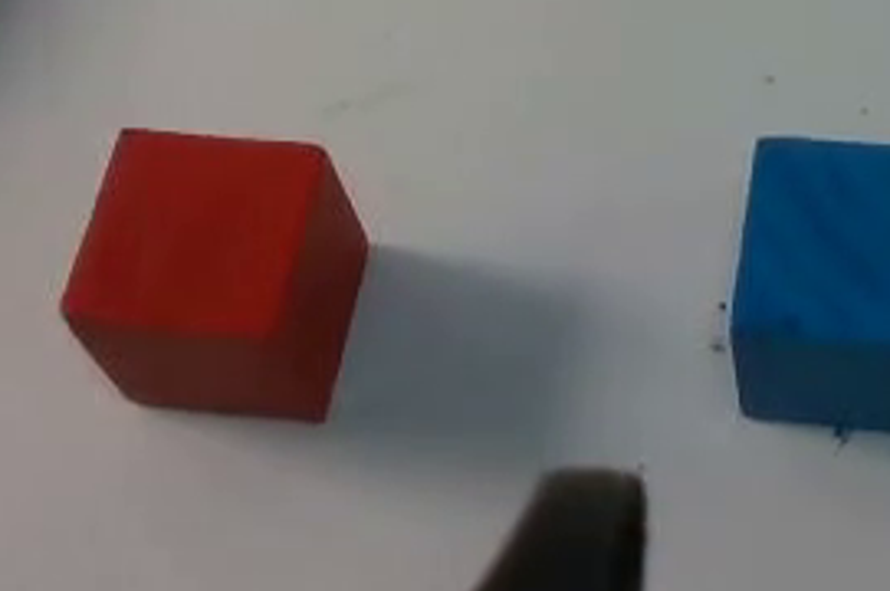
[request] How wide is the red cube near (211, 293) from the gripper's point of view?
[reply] 7 cm
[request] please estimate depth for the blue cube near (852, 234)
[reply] 44 cm
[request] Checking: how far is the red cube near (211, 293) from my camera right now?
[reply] 44 cm
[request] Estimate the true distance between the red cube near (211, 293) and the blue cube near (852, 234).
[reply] 14 cm
